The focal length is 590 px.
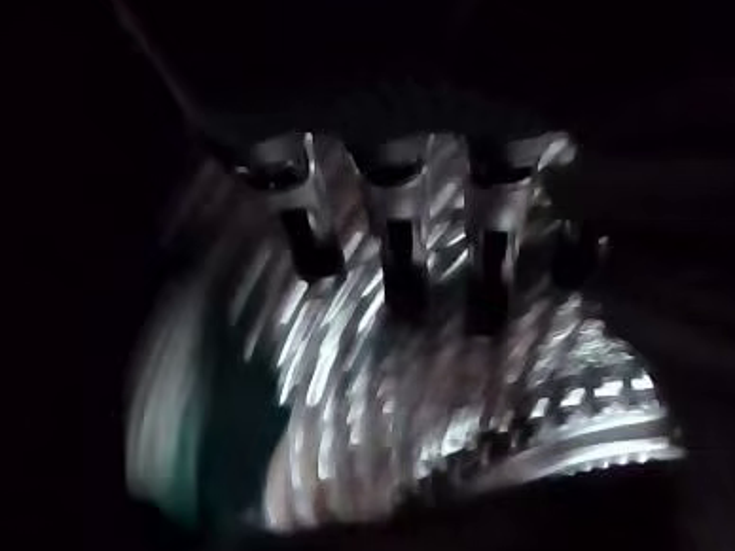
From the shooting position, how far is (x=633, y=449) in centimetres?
7.7

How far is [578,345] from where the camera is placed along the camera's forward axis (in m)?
0.084

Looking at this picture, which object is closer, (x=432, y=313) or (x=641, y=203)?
(x=641, y=203)

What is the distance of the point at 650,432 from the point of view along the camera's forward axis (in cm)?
7.6

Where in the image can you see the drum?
(448, 421)

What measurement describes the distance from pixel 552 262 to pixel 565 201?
23mm

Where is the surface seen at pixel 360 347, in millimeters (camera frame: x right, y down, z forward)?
(-1, 12, 98)

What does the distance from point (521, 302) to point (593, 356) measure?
1.4 cm

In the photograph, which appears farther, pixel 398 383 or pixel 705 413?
pixel 398 383

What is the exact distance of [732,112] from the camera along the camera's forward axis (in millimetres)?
50

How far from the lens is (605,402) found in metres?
0.081

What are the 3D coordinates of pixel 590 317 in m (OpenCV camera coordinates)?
(0.031, 0.006, 0.081)

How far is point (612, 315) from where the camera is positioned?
73mm

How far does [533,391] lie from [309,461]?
38mm

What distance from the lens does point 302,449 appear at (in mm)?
96

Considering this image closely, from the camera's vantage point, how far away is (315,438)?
3.79 inches
